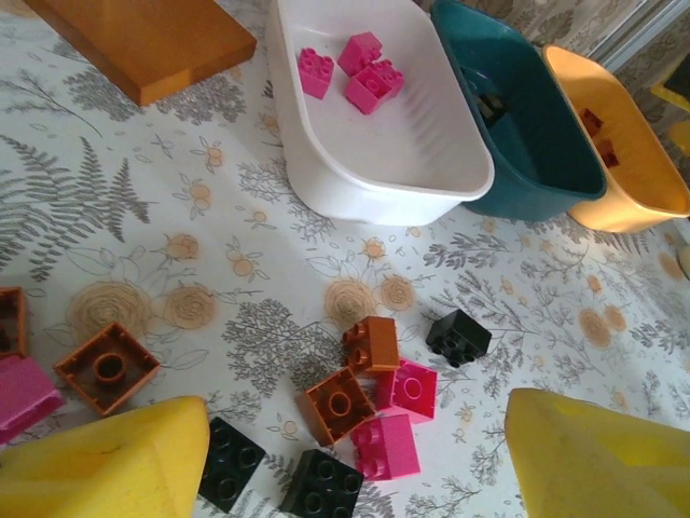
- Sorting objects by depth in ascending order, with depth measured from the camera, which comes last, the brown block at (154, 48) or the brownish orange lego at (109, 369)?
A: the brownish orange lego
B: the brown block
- B
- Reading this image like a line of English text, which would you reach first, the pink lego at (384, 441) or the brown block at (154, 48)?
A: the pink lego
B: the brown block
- B
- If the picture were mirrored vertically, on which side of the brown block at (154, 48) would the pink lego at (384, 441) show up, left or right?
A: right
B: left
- A
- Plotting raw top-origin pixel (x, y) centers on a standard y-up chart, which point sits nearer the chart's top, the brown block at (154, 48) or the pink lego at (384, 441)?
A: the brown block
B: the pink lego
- B
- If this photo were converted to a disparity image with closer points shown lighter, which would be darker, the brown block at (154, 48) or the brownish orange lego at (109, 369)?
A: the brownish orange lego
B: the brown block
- B
